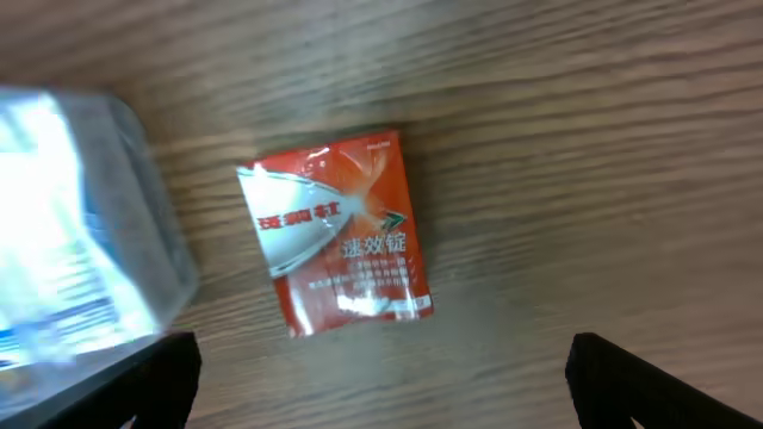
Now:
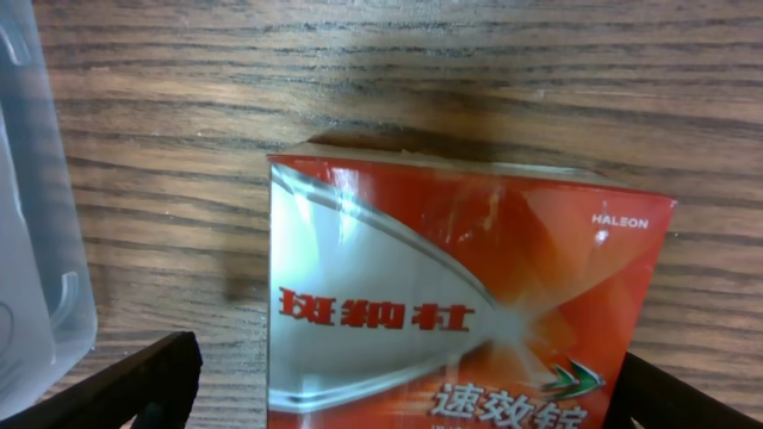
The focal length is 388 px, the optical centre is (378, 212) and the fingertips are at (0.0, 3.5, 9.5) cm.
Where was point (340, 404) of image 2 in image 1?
[301, 264]
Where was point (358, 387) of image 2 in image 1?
[305, 253]
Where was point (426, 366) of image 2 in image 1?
[330, 235]
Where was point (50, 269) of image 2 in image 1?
[169, 249]
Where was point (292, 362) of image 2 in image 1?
[273, 251]
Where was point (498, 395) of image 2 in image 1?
[367, 239]
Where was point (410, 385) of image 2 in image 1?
[328, 246]
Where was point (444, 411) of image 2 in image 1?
[349, 255]
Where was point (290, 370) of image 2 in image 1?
[273, 255]
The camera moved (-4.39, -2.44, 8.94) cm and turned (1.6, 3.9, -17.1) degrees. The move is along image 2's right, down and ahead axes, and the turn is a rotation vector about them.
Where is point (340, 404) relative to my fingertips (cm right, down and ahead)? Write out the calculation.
Same point in image 1: (301, 264)
Lens distortion: small
With the camera's turn undone = (301, 264) rotated by (-1.6, -3.9, 17.1) degrees = (259, 246)
Parallax in y = 246 - 404 = -158 px
Pixels from centre = 246 - 212 = 34 px
Depth = (focal length * move down - pixels from centre * move ahead) / parallax = (388 * (-2.44) - 34 * 8.94) / (-158) = (-946.72 - 303.96) / (-158) = -1250.68 / (-158) = 7.9 cm
Right of the camera = (x - centre x) * depth / focal length = (340 - 378) * 7.9 / 388 = -0.8 cm
Down from the camera = (y - centre y) * depth / focal length = (404 - 212) * 7.9 / 388 = 3.9 cm
Offset = (right, down, depth) - fingertips = (-0.8, 3.9, 7.9) - (0.0, 3.5, 9.5) = (-0.8, 0.4, -1.6) cm
Would closing now pinch that exact spot? yes
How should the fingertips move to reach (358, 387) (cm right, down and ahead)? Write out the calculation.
Same point in image 1: (305, 253)
Lens distortion: small
With the camera's turn undone = (305, 253) rotated by (-1.6, -3.9, 17.1) degrees = (267, 237)
Parallax in y = 237 - 387 = -150 px
Pixels from centre = 237 - 212 = 25 px
Depth = (focal length * move down - pixels from centre * move ahead) / parallax = (388 * (-2.44) - 25 * 8.94) / (-150) = (-946.72 - 223.5) / (-150) = -1170.22 / (-150) = 7.8 cm
Right of the camera = (x - centre x) * depth / focal length = (358 - 378) * 7.8 / 388 = -0.4 cm
Down from the camera = (y - centre y) * depth / focal length = (387 - 212) * 7.8 / 388 = 3.5 cm
Offset = (right, down, depth) - fingertips = (-0.4, 3.5, 7.8) - (0.0, 3.5, 9.5) = (-0.4, 0.0, -1.7) cm
Would closing now pinch that exact spot? yes
